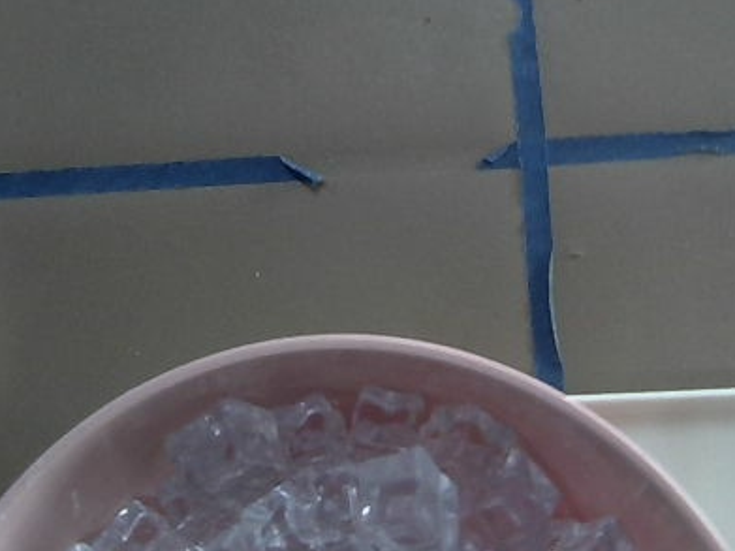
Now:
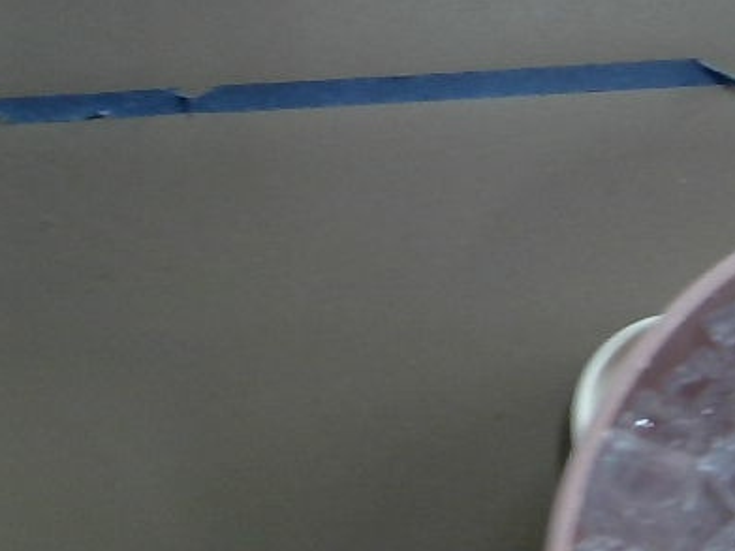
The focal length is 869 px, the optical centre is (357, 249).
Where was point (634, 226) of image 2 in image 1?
[213, 319]
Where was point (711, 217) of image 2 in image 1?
[284, 309]
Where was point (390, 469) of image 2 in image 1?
out of view
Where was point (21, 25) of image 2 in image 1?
out of view
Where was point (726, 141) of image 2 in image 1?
[303, 236]
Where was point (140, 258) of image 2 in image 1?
out of view
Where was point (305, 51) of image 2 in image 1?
out of view
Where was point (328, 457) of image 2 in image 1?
out of view
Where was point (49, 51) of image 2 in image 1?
out of view
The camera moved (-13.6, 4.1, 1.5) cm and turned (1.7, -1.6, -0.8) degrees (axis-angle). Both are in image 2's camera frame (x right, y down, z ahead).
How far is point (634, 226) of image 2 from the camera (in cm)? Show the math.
Same point in image 1: (213, 319)
Lens distortion: small
Corrected for the turn = (213, 319) rotated by (-1.7, 1.6, 0.8) degrees = (236, 343)
Shift in x = 236 - 634 = -398 px
Pixels from centre = 236 - 357 = -121 px
Depth = (focal length · move right - pixels from centre · move ahead) / shift = (869 · (-13.6) - (-121) · 1.5) / (-398) = (-11818.4 - (-181.5)) / (-398) = -11636.9 / (-398) = 29.2 cm
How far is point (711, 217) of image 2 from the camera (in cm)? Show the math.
Same point in image 1: (284, 309)
Lens distortion: small
Corrected for the turn = (284, 309) rotated by (-1.7, 1.6, 0.8) degrees = (307, 334)
Shift in x = 307 - 711 = -404 px
Pixels from centre = 307 - 357 = -50 px
Depth = (focal length · move right - pixels from centre · move ahead) / shift = (869 · (-13.6) - (-50) · 1.5) / (-404) = (-11818.4 - (-75)) / (-404) = -11743.4 / (-404) = 29.1 cm
